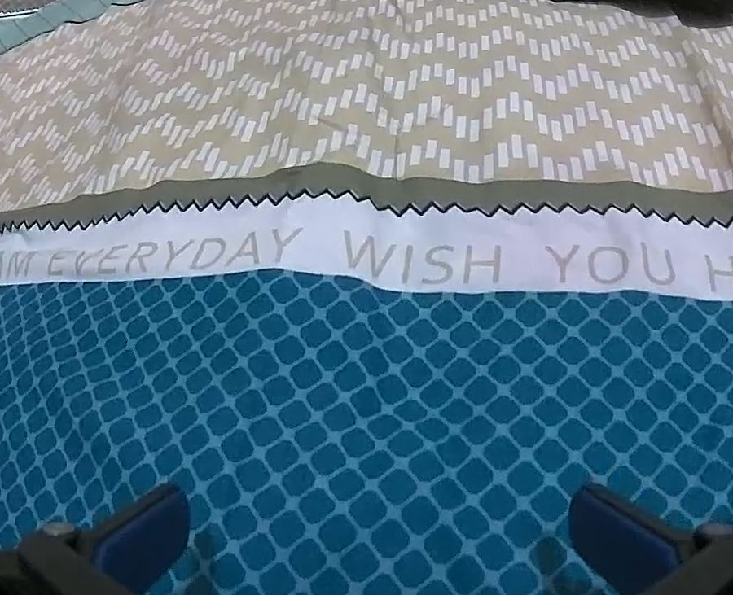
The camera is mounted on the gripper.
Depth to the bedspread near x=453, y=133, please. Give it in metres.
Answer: 0.291
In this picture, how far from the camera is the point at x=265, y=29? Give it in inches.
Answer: 14.9
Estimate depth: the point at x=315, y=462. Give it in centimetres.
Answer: 20.1
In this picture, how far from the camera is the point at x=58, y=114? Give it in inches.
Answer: 15.4
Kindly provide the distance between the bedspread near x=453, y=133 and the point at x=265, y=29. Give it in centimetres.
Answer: 17.4
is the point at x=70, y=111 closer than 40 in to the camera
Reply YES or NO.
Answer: YES
